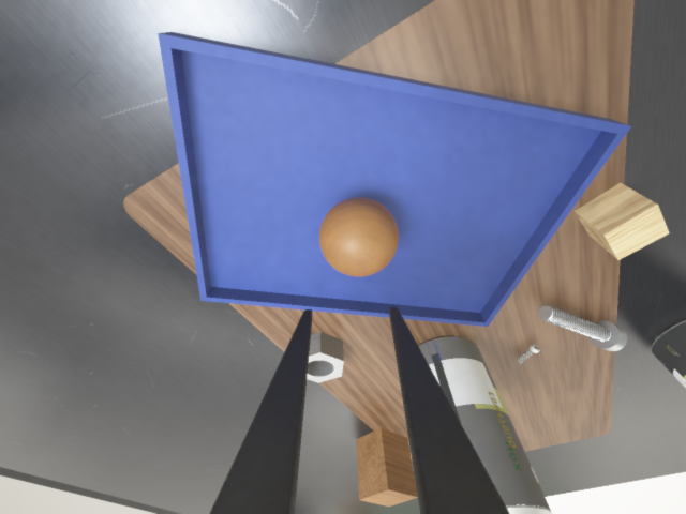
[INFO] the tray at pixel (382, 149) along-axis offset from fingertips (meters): 0.069
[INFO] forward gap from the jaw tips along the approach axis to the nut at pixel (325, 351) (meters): 0.055
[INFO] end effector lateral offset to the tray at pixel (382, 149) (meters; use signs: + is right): 0.017
